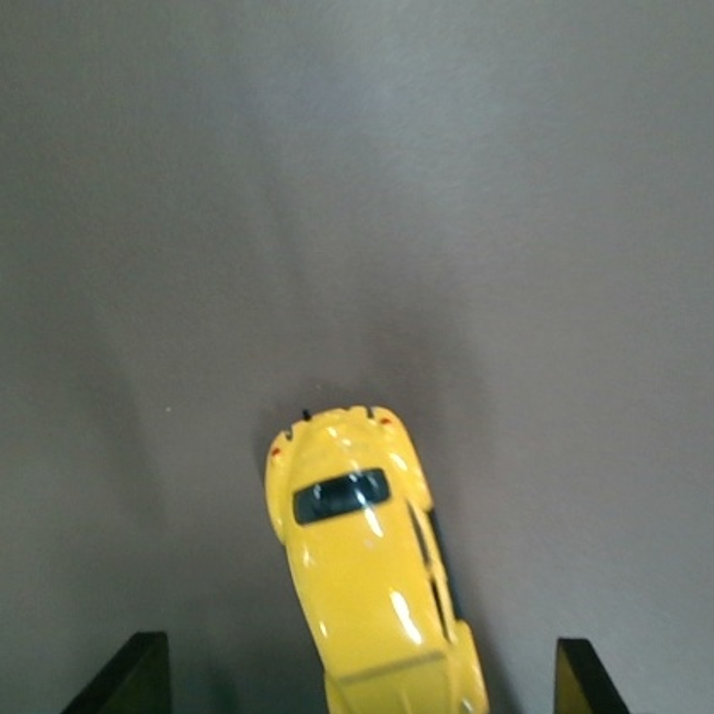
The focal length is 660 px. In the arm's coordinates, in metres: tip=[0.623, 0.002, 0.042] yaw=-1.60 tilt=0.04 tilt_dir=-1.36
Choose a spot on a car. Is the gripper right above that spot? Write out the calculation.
Car: at (370, 583)
Where the gripper would land: (368, 634)
Error right in the image ≈ 0.002 m
Error up in the image ≈ 0.014 m
Image right, in the arm's axes = (cos(yaw), sin(yaw)) = (cos(-1.60), sin(-1.60)) = (-0.029, -1.000)
Image up, in the arm's axes = (-sin(yaw), cos(yaw)) = (1.000, -0.029)
Move = error right * image right + error up * image up = 0.002 * (-0.029, -1.000) + 0.014 * (1.000, -0.029) = (0.014, -0.002) m
Goal = tip + move = (0.623, 0.002) + (0.014, -0.002) = (0.637, 0.000) m
Length of the move = sqrt(0.014^2 + (-0.002)^2) = 0.014 m
Lined up (within 0.02 m)? 0.014 < 0.02, so yes
